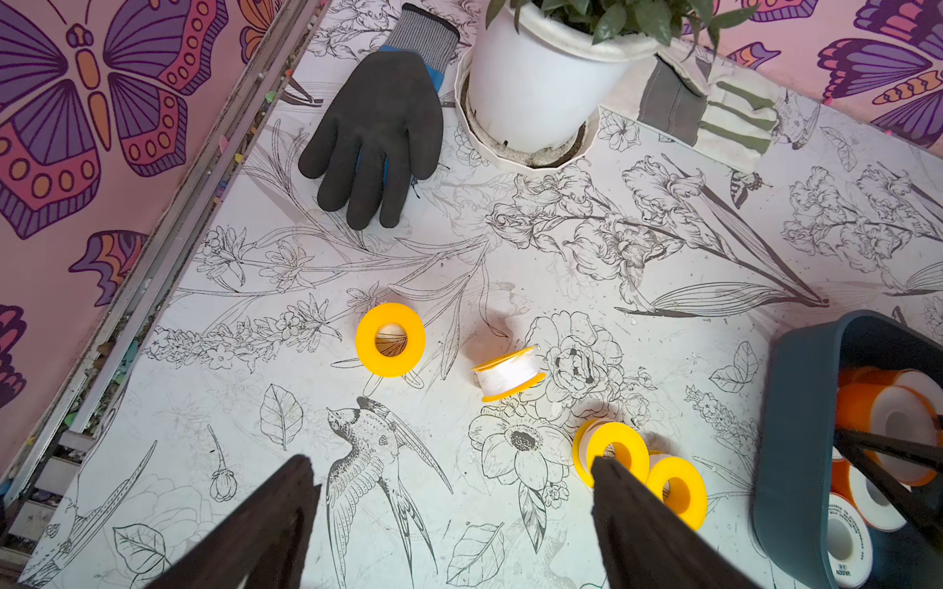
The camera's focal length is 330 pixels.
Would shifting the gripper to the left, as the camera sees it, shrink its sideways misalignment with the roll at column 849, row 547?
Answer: no
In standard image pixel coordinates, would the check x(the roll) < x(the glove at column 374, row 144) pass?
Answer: no
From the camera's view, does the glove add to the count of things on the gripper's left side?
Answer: yes
